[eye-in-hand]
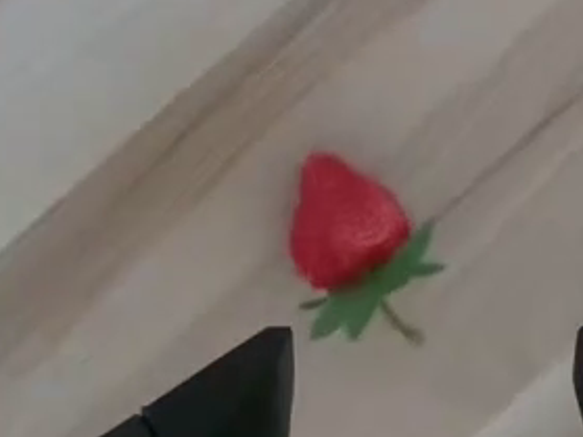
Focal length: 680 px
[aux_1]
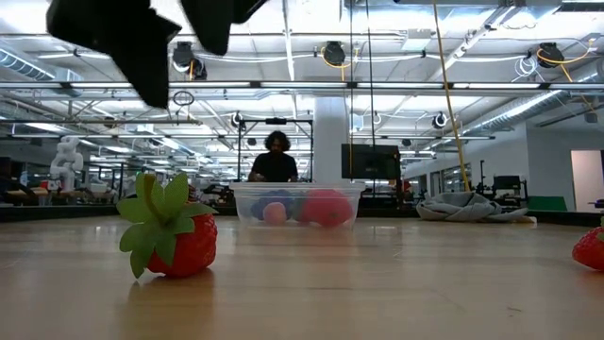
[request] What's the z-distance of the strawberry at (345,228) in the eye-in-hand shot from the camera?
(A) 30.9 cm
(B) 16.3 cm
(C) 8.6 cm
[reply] B
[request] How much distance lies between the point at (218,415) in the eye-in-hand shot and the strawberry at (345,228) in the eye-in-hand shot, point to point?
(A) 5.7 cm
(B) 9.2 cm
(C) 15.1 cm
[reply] B
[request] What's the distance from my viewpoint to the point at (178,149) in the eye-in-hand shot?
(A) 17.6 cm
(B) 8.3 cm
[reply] A
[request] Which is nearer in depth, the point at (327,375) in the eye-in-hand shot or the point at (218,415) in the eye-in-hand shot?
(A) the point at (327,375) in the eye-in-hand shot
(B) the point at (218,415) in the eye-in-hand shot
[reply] B
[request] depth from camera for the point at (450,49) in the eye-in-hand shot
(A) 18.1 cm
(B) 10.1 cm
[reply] A
